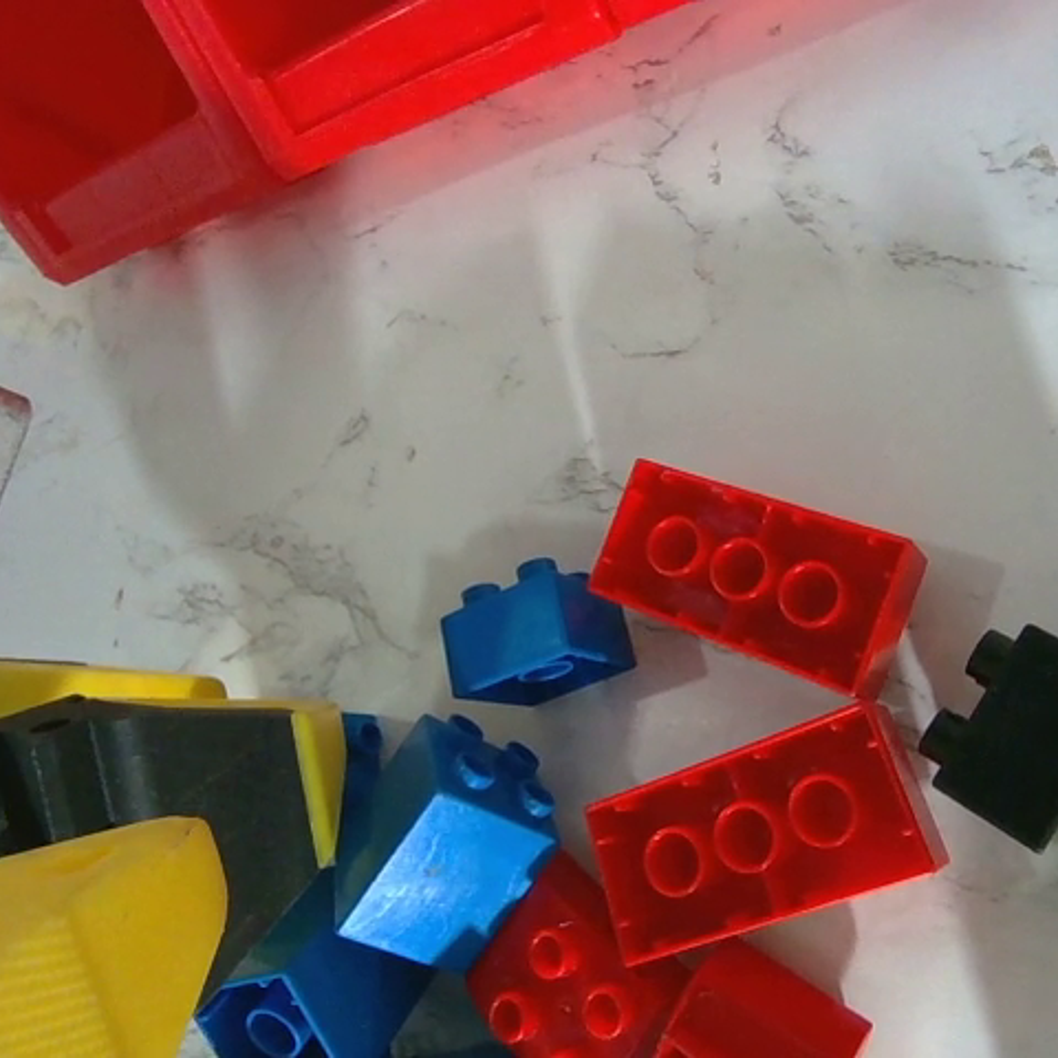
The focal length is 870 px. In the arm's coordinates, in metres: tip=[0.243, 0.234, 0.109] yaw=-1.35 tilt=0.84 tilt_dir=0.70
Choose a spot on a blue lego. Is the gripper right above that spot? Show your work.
Blue lego: at (538, 640)
Where the gripper would land: (843, 842)
Gap right in the image ~ -0.060 m
Gap up in the image ~ 0.039 m
Image right, in the arm's axes = (cos(yaw), sin(yaw)) = (cos(-1.35), sin(-1.35)) = (0.219, -0.976)
Image up, in the arm's axes = (-sin(yaw), cos(yaw)) = (0.976, 0.219)
Move = gap right * image right + gap up * image up = -0.060 * (0.219, -0.976) + 0.039 * (0.976, 0.219) = (0.025, 0.067) m
New position = tip + move = (0.243, 0.234) + (0.025, 0.067) = (0.268, 0.301) m
Length of the move = sqrt(0.025**2 + 0.067**2) = 0.072 m
Lined up (within 0.02 m)? 0.072 >= 0.02, so no
